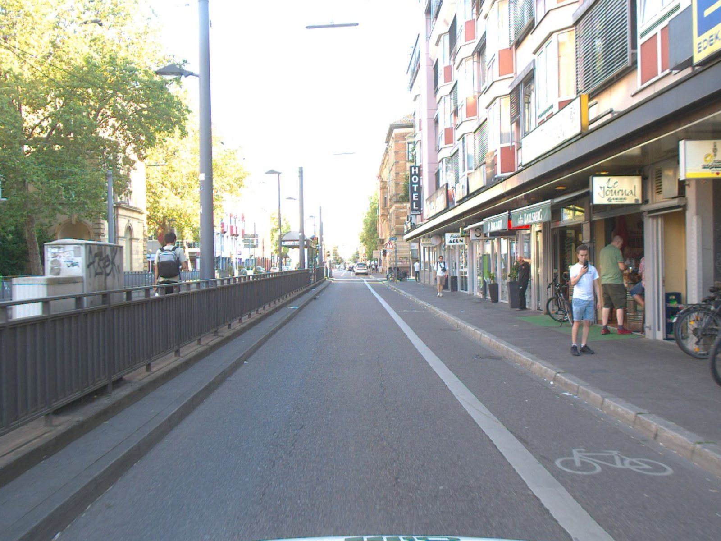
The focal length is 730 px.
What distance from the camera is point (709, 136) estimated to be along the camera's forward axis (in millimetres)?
9640

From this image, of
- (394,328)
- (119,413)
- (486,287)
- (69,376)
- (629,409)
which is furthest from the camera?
(486,287)

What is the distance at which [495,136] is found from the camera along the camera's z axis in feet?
80.5

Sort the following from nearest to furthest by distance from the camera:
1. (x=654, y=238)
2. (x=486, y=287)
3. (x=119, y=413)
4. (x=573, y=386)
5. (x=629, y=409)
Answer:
(x=119, y=413) → (x=629, y=409) → (x=573, y=386) → (x=654, y=238) → (x=486, y=287)

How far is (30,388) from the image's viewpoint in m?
5.30

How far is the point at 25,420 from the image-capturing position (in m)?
5.09

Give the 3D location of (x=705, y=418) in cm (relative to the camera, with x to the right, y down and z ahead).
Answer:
(318, 130, 669)

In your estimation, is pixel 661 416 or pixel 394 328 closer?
pixel 661 416

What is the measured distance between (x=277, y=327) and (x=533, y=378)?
7.81 m

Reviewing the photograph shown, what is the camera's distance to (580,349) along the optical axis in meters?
11.7

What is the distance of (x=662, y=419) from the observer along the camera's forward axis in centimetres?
685

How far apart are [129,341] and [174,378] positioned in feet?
3.54

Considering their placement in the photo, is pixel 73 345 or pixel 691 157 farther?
pixel 691 157

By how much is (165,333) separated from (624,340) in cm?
769

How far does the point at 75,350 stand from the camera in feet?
20.2

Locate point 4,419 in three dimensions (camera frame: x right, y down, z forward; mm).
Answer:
(-2405, 955, 4933)

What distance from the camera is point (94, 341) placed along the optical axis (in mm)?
6653

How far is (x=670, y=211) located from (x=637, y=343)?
256 cm

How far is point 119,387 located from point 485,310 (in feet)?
49.5

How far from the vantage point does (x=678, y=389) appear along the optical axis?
322 inches

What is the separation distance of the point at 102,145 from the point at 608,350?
42.9m

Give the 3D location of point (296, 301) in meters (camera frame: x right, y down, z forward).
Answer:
(-2.26, 1.05, 25.51)
